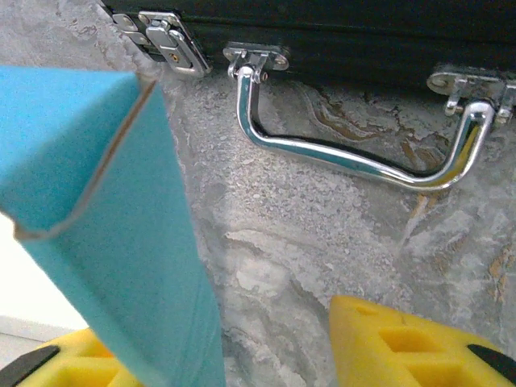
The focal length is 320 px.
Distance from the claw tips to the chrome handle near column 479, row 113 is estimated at 96 mm.
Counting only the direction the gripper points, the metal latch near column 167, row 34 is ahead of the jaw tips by 105 mm.
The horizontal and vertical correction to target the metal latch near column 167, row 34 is 46 mm left and 77 mm up.
